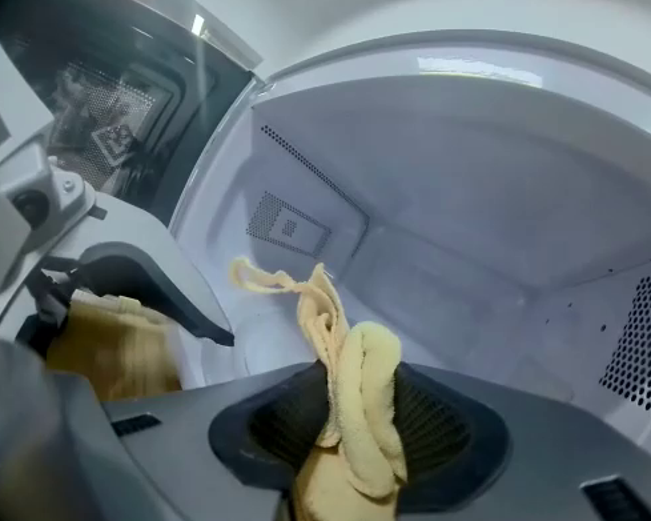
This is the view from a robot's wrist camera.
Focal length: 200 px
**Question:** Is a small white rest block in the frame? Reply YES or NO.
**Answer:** NO

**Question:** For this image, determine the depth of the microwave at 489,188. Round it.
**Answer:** Roughly 3in

